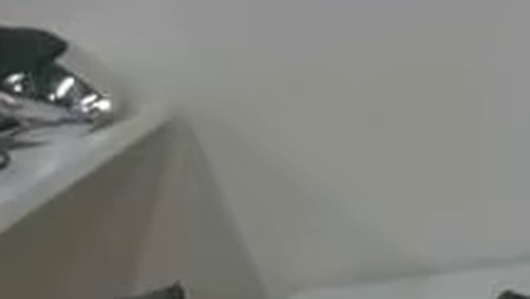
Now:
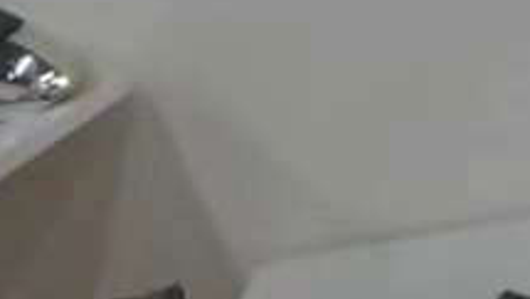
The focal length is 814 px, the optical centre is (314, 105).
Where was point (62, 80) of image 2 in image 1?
[104, 103]
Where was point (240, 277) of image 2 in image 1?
out of view
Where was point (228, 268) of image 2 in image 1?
[259, 293]
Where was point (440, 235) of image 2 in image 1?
[473, 274]
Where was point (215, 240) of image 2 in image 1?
[247, 268]
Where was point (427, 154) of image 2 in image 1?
[464, 191]
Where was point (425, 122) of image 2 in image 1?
[462, 159]
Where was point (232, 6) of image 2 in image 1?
[275, 36]
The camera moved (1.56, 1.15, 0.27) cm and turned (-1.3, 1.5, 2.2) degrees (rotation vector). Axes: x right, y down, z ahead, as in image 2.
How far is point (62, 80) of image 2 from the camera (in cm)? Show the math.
Match in image 1: (104, 103)
Lens distortion: small
With the camera's turn undone = (104, 103) rotated by (1.3, -1.5, -2.2) degrees = (81, 93)
Shift in x = 81 - 62 = 19 px
Pixels from centre = 81 - 314 = -233 px
Depth = (focal length · move right - pixels from centre · move ahead) / shift = (814 · 1.56 - (-233) · 0.27) / 19 = (1269.84 - (-62.91)) / 19 = 1332.75 / 19 = 70.1 cm
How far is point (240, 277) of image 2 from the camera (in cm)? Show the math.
Match in image 1: out of view, so can't triangulate
Depth ≈ 81.4 cm
